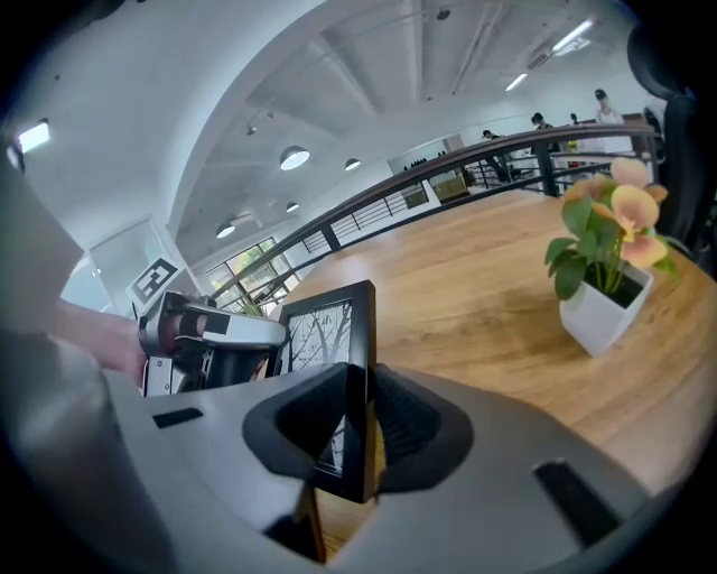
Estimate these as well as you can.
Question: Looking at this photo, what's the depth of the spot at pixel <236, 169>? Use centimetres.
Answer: around 285.2 cm

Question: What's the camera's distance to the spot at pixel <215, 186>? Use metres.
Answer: around 2.785 m

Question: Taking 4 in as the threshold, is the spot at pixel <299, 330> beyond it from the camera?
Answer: yes

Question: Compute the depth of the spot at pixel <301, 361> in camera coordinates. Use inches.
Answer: around 5.1 in

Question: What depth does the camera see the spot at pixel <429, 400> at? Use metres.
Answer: around 0.061 m

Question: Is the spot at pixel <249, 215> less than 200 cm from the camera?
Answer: no

